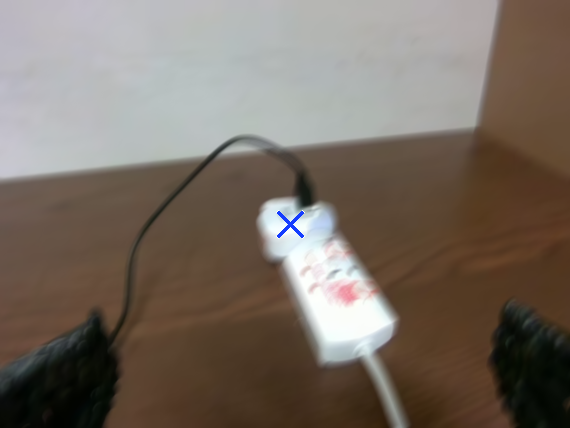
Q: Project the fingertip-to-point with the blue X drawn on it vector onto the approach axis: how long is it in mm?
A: 237
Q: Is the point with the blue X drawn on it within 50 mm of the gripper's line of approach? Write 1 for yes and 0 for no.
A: 0
